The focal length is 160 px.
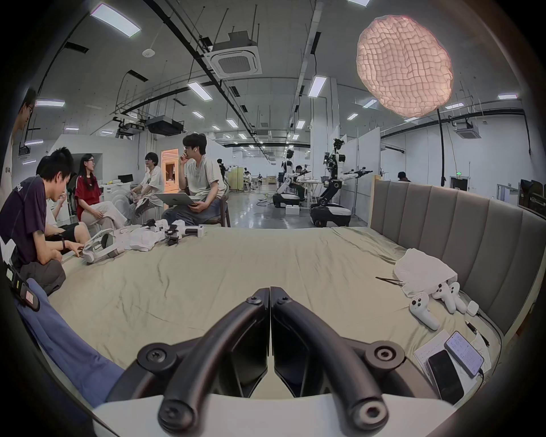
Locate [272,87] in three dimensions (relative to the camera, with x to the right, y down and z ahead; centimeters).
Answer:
(-5.0, -531.4, 511.5)

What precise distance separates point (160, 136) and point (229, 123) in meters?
3.444

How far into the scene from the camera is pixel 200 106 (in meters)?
5.601

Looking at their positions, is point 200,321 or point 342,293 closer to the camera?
point 200,321

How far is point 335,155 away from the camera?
2.366 metres

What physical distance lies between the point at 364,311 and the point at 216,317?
391mm

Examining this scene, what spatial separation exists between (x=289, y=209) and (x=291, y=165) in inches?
49.15

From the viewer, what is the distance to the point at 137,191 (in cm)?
187.0

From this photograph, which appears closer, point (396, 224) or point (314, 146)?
point (396, 224)

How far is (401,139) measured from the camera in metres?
5.538

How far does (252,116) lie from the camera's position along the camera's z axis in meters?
6.777

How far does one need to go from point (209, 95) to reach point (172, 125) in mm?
2710

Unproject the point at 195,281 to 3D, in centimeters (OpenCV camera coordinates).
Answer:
(-26.0, 20.9, 47.4)

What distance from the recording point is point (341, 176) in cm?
239.9

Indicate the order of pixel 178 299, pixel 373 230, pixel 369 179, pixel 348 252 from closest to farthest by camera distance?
pixel 178 299 → pixel 348 252 → pixel 373 230 → pixel 369 179

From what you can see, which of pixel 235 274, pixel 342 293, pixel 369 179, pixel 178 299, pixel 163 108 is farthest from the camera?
pixel 163 108

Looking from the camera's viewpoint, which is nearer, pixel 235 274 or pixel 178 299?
pixel 178 299

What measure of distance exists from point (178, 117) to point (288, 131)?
17.020 feet

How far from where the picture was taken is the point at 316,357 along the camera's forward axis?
0.154ft

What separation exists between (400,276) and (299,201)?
3729 millimetres

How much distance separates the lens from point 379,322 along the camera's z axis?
0.300 meters

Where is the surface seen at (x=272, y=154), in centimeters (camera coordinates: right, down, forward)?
(-1.8, -292.5, 701.0)

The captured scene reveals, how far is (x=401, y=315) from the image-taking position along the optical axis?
300 mm
